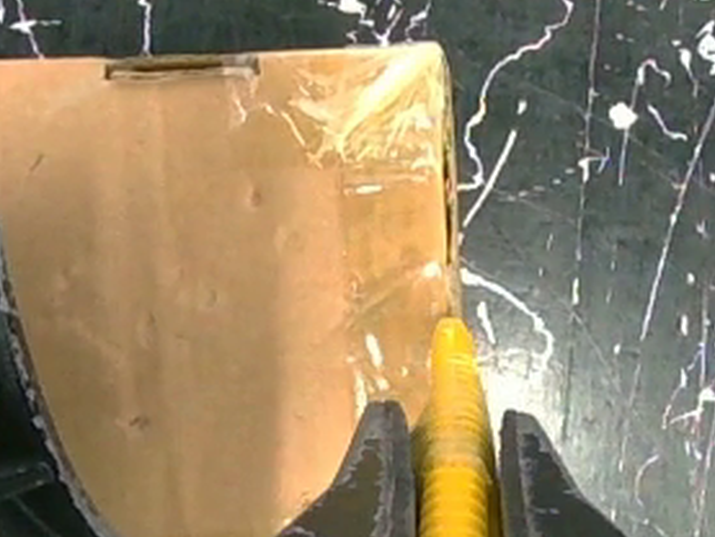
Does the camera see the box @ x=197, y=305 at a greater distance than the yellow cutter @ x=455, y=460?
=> Yes
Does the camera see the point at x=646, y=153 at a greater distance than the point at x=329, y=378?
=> Yes
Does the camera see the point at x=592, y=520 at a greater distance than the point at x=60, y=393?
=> No
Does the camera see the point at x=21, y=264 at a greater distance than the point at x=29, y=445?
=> Yes
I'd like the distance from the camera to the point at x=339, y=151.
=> 20.3 cm
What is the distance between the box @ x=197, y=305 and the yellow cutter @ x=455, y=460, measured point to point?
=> 8.8 cm
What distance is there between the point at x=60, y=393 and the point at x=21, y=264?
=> 2.6 cm
